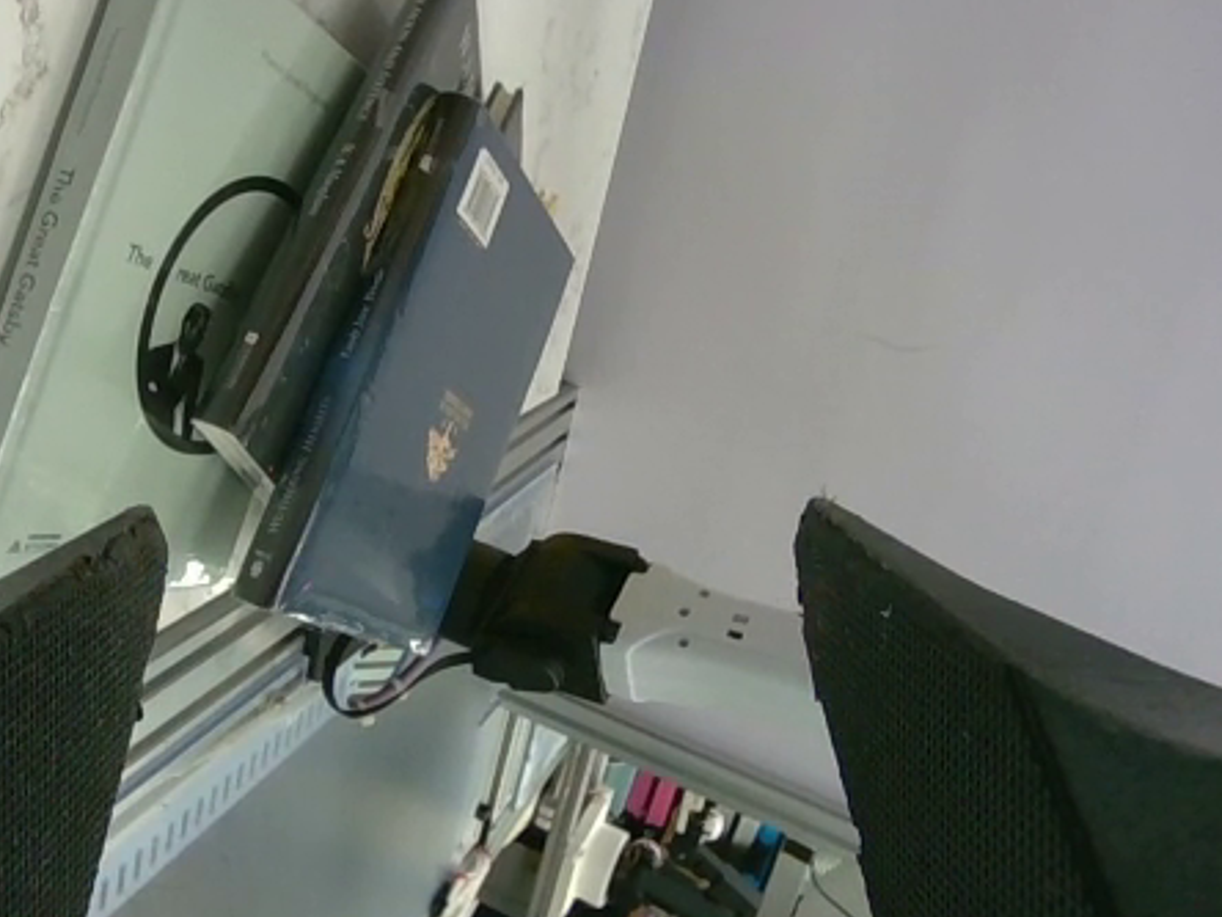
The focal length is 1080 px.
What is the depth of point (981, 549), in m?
0.82
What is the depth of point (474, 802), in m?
1.05
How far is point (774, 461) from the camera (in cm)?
86.7
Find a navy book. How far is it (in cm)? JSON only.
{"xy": [416, 406], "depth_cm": 44.8}
